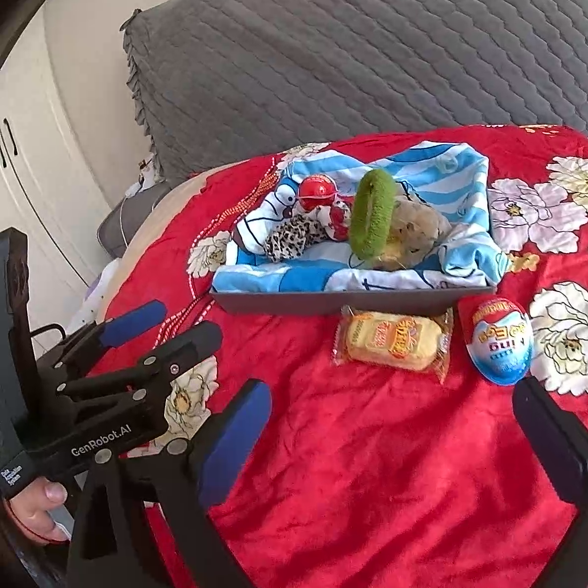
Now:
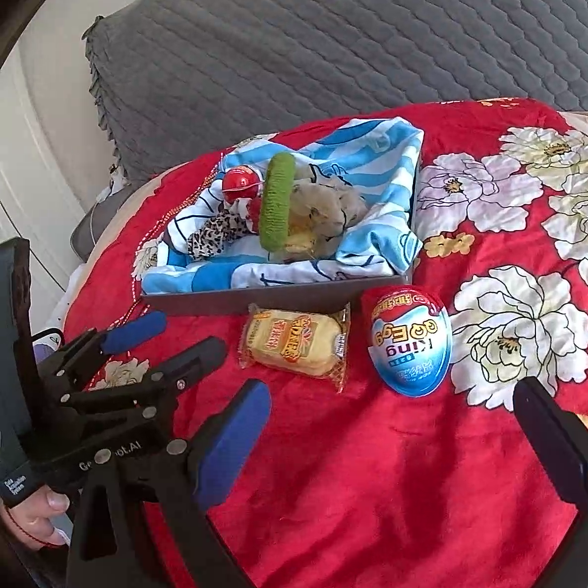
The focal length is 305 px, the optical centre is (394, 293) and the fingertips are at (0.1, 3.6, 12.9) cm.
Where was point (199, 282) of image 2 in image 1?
[287, 283]
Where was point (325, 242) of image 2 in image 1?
[411, 253]
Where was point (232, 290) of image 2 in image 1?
[327, 292]
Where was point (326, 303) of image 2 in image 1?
[423, 308]
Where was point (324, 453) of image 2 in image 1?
[429, 437]
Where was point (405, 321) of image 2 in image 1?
[505, 323]
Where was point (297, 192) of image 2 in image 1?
[397, 208]
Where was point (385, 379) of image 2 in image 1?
[482, 371]
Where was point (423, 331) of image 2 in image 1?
[518, 331]
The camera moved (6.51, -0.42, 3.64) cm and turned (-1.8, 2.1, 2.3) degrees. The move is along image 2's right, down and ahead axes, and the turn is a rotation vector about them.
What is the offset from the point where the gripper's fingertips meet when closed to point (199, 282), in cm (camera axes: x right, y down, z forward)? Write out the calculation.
Same point in image 1: (287, 283)
Lens distortion: too large to triangulate
Depth: about 23.2 cm
Right of the camera: about -17.4 cm
Down from the camera: about -1.0 cm
Offset = (right, down, depth) - fingertips = (-17.4, -1.0, 23.2) - (0.1, 3.6, 12.9) = (-17.5, -4.6, 10.3) cm
Is that point where the fingertips would close? no
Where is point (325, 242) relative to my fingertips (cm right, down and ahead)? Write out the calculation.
Same point in image 1: (411, 253)
Lens distortion: small
Without the rotation = (411, 253) rotated by (1.8, -2.1, -2.3) degrees = (398, 243)
Shift in x = 398 - 325 = 73 px
Pixels from centre = 398 - 394 = 4 px
Depth = (focal length * move right - pixels from centre * move ahead) / shift = (305 * 6.51 - 4 * 3.64) / 73 = (1985.55 - 14.56) / 73 = 1970.99 / 73 = 27.0 cm
Right of the camera: about -6.3 cm
Down from the camera: about -4.7 cm
Offset = (right, down, depth) - fingertips = (-6.3, -4.7, 27.0) - (0.1, 3.6, 12.9) = (-6.4, -8.3, 14.1) cm
Is that point where the fingertips would close? no
